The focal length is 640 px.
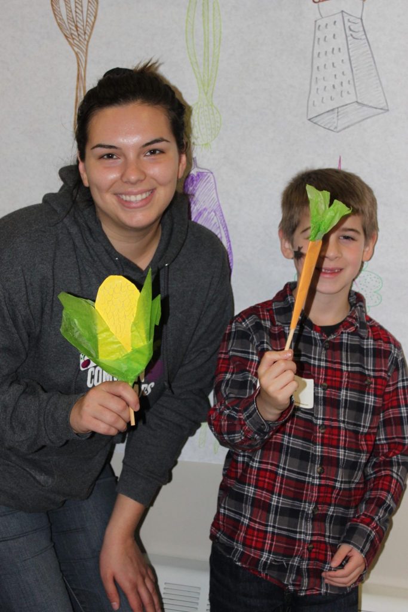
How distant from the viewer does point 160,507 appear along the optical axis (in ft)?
5.68

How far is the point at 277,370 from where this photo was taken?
3.56ft

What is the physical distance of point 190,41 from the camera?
5.05 feet

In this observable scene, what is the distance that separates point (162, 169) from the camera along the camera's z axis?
4.27 feet

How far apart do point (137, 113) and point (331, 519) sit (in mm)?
924

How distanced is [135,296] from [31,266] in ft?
0.96

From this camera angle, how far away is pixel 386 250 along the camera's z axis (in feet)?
4.93

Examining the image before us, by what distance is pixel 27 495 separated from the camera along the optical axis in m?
1.36

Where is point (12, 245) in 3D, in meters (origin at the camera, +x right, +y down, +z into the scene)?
(-0.38, -0.12, 1.27)

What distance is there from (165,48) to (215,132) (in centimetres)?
24

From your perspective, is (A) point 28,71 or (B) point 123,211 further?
(A) point 28,71

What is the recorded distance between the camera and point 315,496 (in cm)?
133

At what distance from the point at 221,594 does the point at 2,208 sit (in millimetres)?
1112

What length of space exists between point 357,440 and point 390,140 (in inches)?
26.6

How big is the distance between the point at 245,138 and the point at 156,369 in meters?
0.59

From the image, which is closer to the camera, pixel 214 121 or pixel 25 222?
pixel 25 222

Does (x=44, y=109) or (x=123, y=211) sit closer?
(x=123, y=211)

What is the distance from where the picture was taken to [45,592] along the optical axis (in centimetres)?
133

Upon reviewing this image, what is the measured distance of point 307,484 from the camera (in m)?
1.34

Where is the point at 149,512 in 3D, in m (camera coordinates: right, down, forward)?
(-0.15, 0.56, 1.74)

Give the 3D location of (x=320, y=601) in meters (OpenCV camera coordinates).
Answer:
(0.24, 0.62, 1.34)
